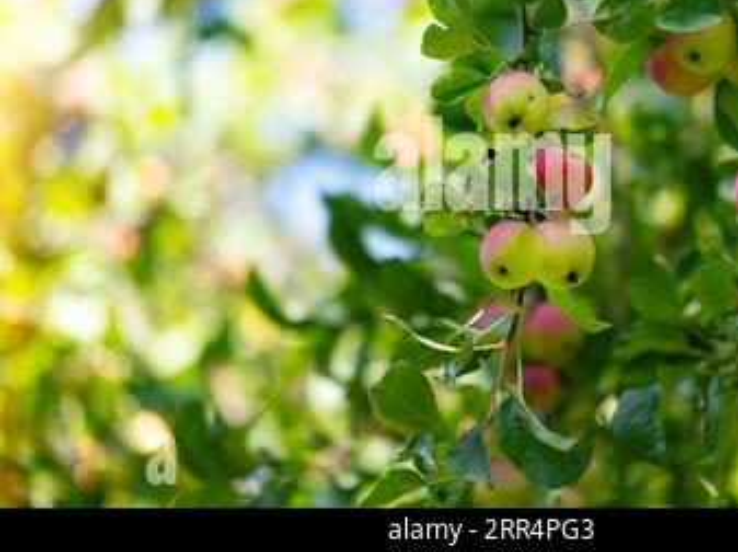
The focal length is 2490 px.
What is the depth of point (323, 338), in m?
2.213
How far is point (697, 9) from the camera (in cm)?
166.6
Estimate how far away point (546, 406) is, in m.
2.101
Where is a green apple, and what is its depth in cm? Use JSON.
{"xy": [704, 47], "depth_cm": 174.1}
